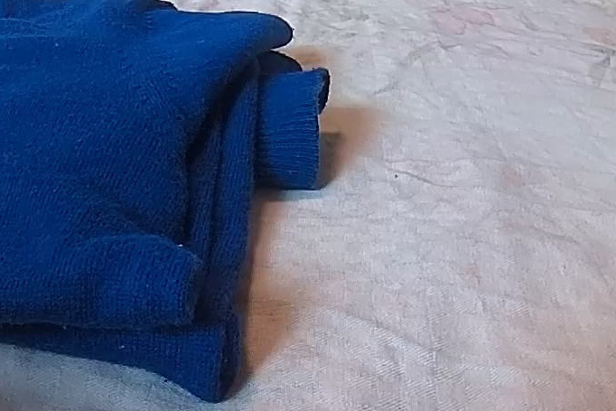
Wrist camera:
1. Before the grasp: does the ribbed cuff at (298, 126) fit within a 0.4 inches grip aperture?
no
